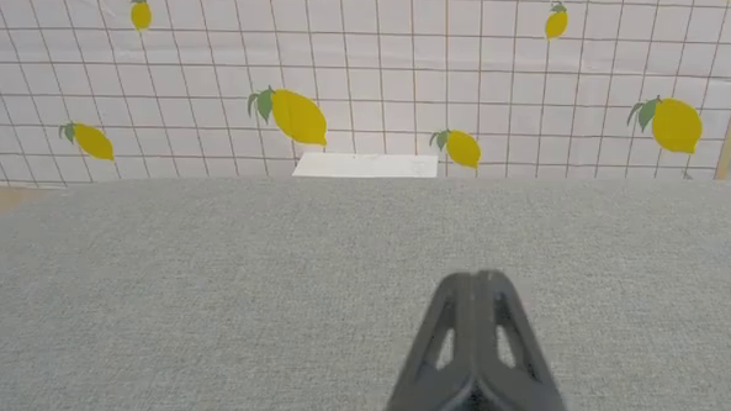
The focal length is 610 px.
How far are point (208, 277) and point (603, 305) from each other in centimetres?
22.8

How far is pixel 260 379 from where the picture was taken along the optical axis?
0.956ft

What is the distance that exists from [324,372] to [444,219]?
0.512 ft

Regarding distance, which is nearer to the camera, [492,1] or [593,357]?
[593,357]

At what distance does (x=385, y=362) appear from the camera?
291mm

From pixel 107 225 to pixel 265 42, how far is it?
1.838ft

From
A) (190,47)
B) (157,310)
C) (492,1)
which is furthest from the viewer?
(190,47)

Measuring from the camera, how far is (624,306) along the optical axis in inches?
12.14

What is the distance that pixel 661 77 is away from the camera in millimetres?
882

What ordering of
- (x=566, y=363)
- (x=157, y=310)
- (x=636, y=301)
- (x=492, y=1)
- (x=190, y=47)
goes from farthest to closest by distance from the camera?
(x=190, y=47) > (x=492, y=1) > (x=157, y=310) > (x=636, y=301) > (x=566, y=363)

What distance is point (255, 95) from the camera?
99.3 cm

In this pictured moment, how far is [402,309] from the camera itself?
1.062 feet

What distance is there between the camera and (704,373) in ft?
0.859

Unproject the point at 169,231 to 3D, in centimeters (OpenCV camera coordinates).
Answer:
(-13.0, 1.8, 42.7)

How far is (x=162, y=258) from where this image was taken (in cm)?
39.8

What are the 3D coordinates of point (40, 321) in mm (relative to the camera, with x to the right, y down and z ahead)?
(-178, 64, 353)

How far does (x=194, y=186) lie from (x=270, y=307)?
190 mm

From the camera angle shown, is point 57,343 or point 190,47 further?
point 190,47

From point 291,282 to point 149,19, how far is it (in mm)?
725

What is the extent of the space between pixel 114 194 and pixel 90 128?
2.070 ft

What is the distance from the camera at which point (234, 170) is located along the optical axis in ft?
3.509

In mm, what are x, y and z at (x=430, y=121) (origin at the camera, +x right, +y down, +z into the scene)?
(104, -134, 973)

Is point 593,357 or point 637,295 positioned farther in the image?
point 637,295
